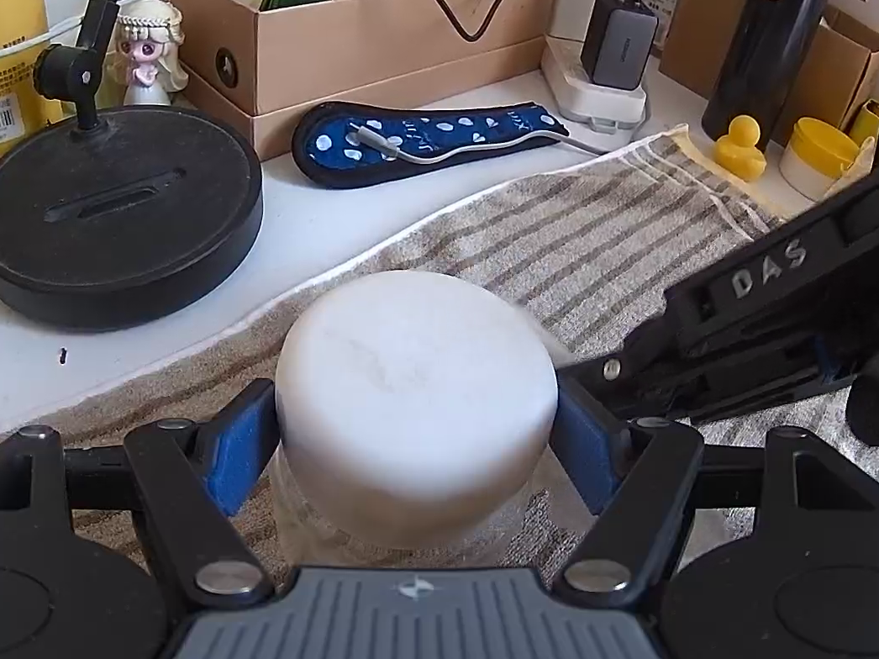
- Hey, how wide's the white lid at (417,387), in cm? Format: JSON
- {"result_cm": 5.5}
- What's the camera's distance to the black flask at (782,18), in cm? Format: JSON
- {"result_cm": 39.1}
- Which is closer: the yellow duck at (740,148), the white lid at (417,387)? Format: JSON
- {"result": "white lid"}
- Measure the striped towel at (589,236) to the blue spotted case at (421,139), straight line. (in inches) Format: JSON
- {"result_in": 4.7}
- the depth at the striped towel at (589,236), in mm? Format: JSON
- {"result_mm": 349}
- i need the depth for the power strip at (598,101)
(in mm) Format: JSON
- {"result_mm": 447}
